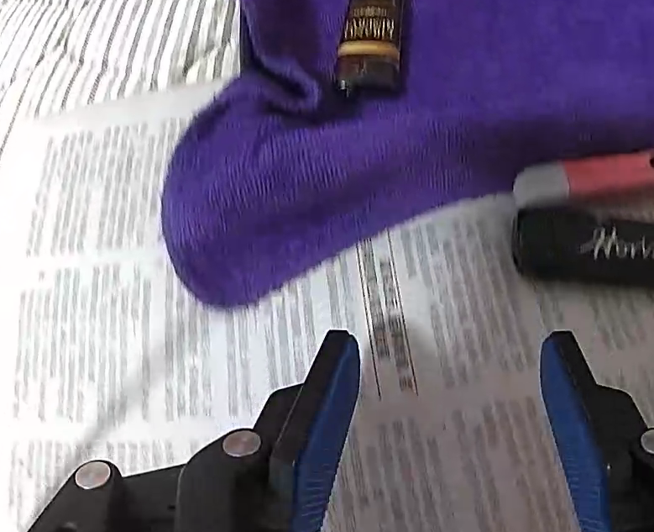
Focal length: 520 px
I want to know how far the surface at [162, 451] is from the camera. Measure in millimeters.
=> approximately 137 mm
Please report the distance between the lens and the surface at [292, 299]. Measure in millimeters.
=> approximately 153 mm
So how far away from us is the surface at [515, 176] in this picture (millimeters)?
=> approximately 147 mm
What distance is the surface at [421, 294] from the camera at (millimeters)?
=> approximately 148 mm
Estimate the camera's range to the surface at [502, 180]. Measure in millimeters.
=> approximately 148 mm
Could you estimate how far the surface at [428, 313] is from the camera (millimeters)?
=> approximately 145 mm
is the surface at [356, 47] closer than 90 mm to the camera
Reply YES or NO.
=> NO
